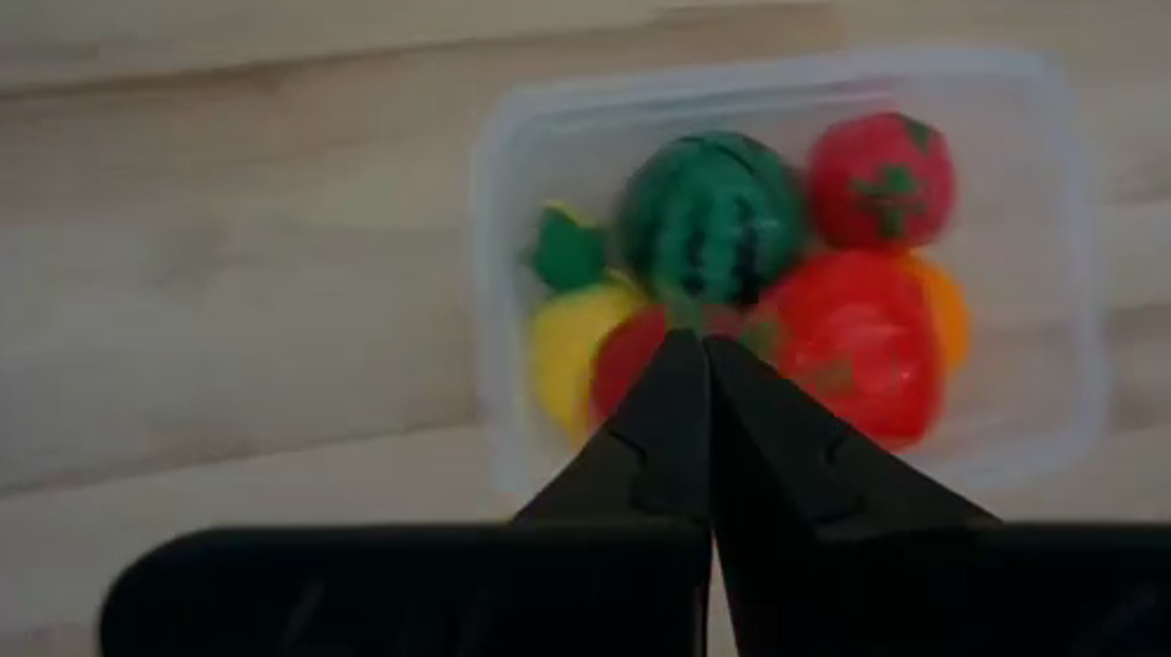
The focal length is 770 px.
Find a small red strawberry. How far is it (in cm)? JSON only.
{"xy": [880, 175], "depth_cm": 22.4}
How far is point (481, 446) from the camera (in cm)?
27.9
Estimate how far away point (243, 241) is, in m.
0.269
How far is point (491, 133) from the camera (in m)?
0.280
